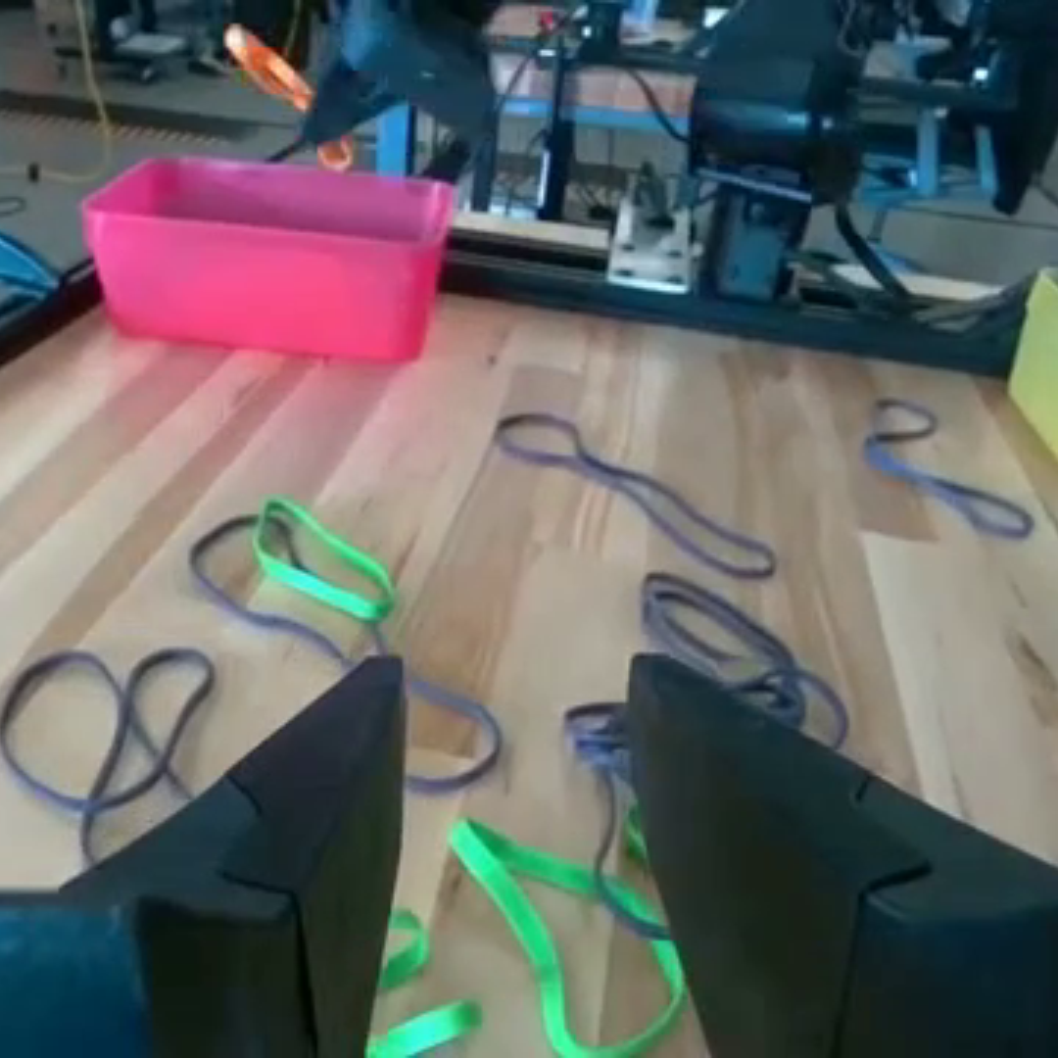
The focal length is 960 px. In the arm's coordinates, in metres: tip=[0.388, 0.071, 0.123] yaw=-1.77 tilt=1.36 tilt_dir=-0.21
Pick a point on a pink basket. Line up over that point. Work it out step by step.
Pink basket: pixel (274, 260)
Going straight down, the gripper lands: below the picture
Gap right in the picture ≈ -0.090 m
Gap up in the picture ≈ 0.389 m
Picture right, in the arm's axes = (cos(yaw), sin(yaw)) = (cos(-1.77), sin(-1.77)) = (-0.198, -0.980)
Picture up, in the arm's axes = (-sin(yaw), cos(yaw)) = (0.980, -0.198)
Move = gap right × picture right + gap up × picture up = -0.090 × (-0.198, -0.980) + 0.389 × (0.980, -0.198) = (0.399, 0.011) m
Goal = tip + move = (0.388, 0.071) + (0.399, 0.011) = (0.787, 0.082) m
Distance to move = √(0.399² + 0.011²) = 0.399 m
Lined up before the move (within 0.02 m)? 0.399 ≥ 0.02, so no
